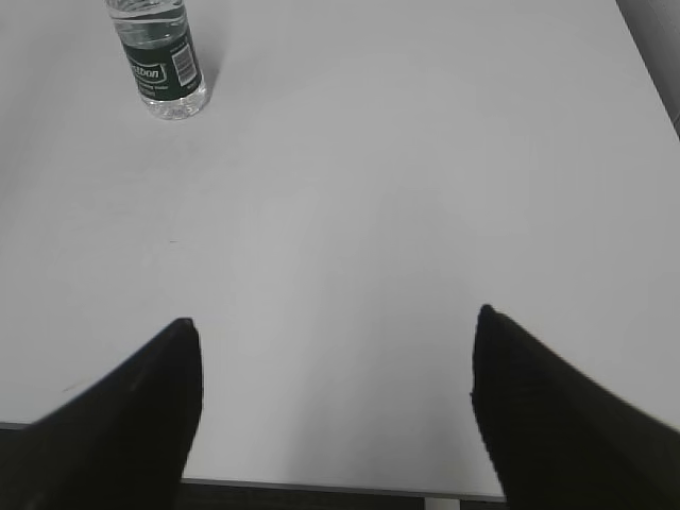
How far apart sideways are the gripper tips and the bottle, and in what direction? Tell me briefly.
Looks like 5.4 in to the left.
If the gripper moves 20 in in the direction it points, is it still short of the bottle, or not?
no
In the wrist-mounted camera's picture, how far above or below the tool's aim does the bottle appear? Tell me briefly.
You need 2.0 in up.
